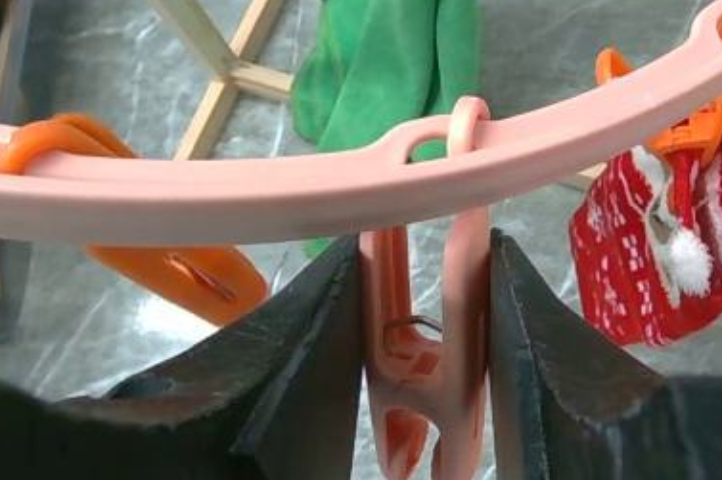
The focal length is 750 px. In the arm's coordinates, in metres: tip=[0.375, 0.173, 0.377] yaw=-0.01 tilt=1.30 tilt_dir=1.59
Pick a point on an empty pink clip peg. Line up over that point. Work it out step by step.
Empty pink clip peg: at (435, 371)
Going straight down, the gripper lands at: (425, 249)
Offset right in the picture ≈ 0.002 m
Offset up in the picture ≈ -0.024 m
Picture right, in the arm's axes = (cos(yaw), sin(yaw)) = (cos(-0.01), sin(-0.01)) = (1.000, -0.010)
Picture up, in the arm's axes = (-sin(yaw), cos(yaw)) = (0.010, 1.000)
Move = offset right × picture right + offset up × picture up = 0.002 × (1.000, -0.010) + (-0.024) × (0.010, 1.000) = (0.002, -0.024) m
New position = tip + move = (0.375, 0.173) + (0.002, -0.024) = (0.377, 0.149) m
Length of the move = √(0.002² + (-0.024)²) = 0.024 m
Lined up to begin with (within 0.02 m)? 0.024 ≥ 0.02, so no
